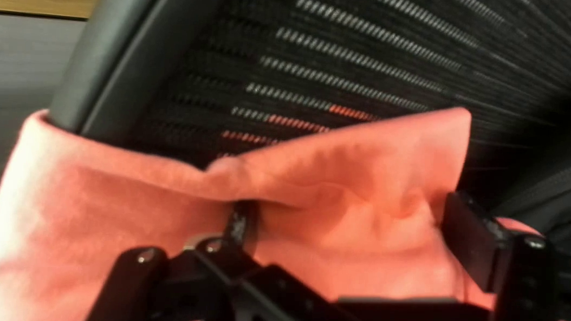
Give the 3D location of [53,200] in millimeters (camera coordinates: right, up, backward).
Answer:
(-71, -12, -119)

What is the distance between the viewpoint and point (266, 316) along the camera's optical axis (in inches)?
3.40

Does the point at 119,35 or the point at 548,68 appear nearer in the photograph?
the point at 119,35

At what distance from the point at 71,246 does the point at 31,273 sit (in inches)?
0.69

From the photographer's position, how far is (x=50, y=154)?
113 millimetres

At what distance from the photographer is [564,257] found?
0.390 feet

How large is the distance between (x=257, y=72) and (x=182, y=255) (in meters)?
0.059

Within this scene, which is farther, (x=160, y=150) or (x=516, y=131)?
(x=516, y=131)

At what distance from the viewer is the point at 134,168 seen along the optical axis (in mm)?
117

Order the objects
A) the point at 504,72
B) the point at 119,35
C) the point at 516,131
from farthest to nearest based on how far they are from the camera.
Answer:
the point at 516,131, the point at 504,72, the point at 119,35

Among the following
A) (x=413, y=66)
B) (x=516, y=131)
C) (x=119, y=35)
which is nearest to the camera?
(x=119, y=35)

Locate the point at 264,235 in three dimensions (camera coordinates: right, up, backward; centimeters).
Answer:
(-0.8, -2.9, -15.0)

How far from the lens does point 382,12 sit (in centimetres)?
11.8

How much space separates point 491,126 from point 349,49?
99 millimetres

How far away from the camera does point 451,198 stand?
0.524ft

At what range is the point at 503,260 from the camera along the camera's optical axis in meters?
0.123

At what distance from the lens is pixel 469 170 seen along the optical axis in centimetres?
20.4

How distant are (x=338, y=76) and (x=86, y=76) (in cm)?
7.6

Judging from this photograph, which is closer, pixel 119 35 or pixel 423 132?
pixel 119 35

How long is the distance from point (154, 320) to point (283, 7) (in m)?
0.090

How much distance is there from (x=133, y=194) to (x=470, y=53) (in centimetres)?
13.0

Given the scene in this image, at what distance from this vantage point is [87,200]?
0.121m

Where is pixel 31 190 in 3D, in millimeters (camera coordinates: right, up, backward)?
(-78, -9, -119)
